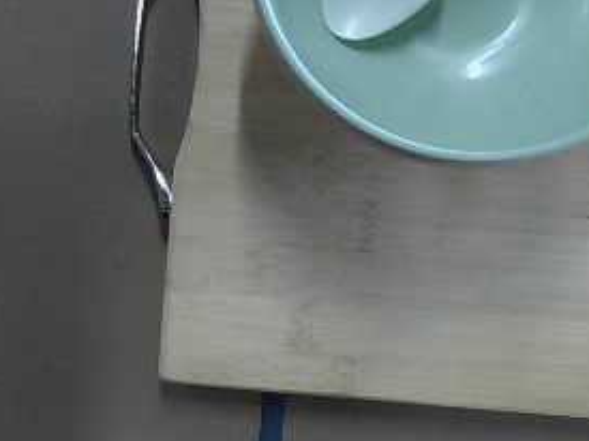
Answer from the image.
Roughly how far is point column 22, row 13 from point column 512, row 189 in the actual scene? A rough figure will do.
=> Approx. 0.19 m.
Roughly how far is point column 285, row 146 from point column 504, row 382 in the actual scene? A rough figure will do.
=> Approx. 0.12 m.
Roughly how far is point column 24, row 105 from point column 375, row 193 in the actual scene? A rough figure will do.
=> Approx. 0.13 m.
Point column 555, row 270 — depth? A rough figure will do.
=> Approx. 0.36 m.
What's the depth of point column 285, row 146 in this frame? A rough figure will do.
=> Approx. 0.36 m.
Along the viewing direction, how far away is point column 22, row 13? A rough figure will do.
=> Approx. 0.37 m.
